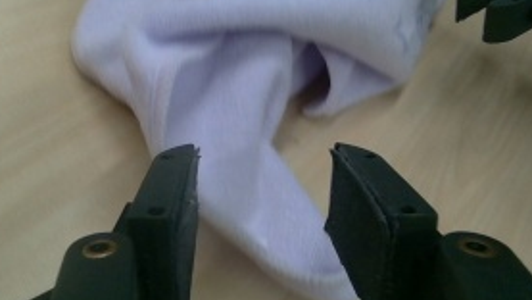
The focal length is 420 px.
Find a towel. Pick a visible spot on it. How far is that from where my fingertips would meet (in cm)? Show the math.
Where the fingertips would meet: at (262, 175), depth ~ 11.2 cm
Towel: at (262, 10), depth ~ 16.2 cm
Ahead = object depth - fingertip depth = 16.2 - 11.2 = 5.0 cm
Right of the fingertips ~ 0.5 cm
Down from the fingertips ~ -6.1 cm
Total distance = sqrt(ahead**2 + right**2 + down**2) = sqrt(5.0**2 + 0.5**2 + (-6.1)**2) = 7.9 cm
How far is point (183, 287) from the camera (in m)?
0.08
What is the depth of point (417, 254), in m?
0.07
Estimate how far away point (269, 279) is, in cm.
16.1
